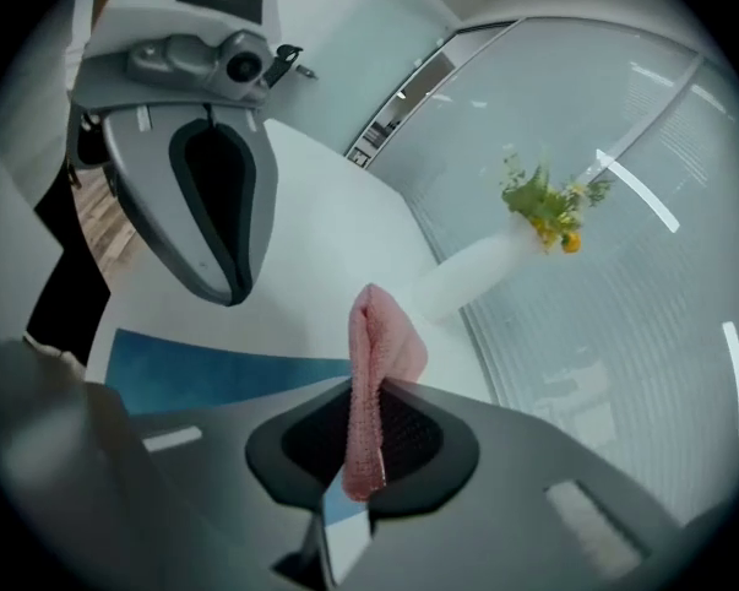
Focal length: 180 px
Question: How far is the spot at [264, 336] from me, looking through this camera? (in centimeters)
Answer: 15.6

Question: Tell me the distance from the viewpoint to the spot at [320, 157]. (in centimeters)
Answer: 51.8

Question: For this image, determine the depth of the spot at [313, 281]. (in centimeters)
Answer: 22.7

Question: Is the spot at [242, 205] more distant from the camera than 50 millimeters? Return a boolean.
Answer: True

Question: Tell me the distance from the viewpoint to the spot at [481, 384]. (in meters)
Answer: 0.342

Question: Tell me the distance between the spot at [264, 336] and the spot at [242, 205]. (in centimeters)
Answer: 12.2

